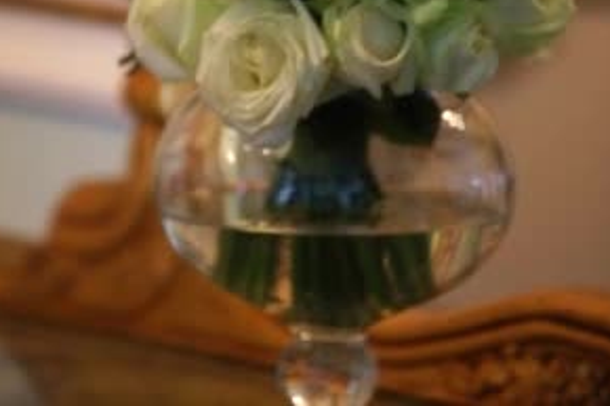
- depth to the green stem bundle @ (335, 221): 1.85m.
- point (245, 34) z-depth: 1.77m.
- point (446, 261) depth from viewpoint: 1.87m.
- distance camera to point (581, 232): 2.07m.
- point-to-point distance point (446, 261)–the green stem bundle @ (335, 221): 0.06m.
